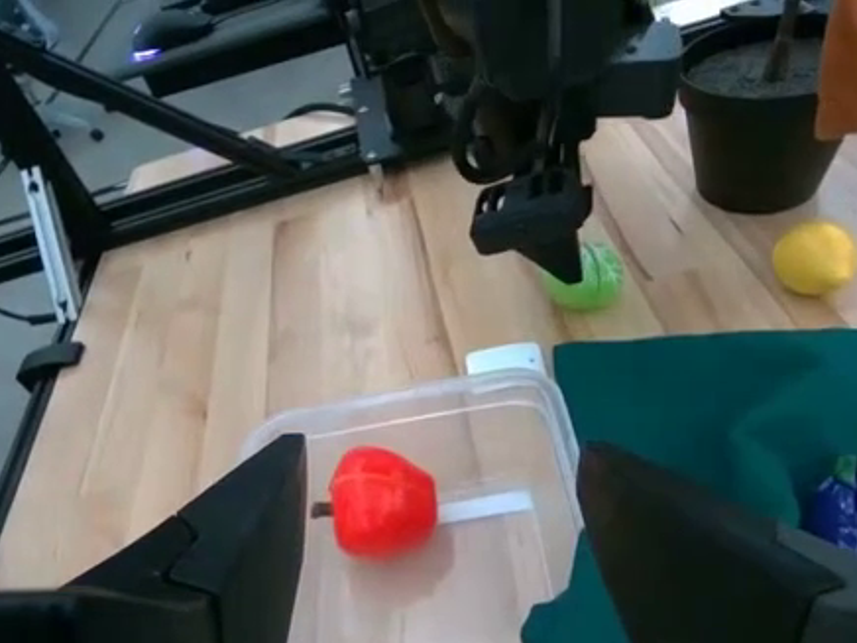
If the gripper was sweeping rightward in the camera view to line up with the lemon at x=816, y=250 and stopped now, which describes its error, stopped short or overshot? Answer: Stopped short.
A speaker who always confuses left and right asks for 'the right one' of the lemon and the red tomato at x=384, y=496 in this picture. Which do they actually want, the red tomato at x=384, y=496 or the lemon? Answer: The red tomato.
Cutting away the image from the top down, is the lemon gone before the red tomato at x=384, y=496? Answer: Yes.
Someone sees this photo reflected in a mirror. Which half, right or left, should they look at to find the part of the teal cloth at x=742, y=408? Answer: Left.
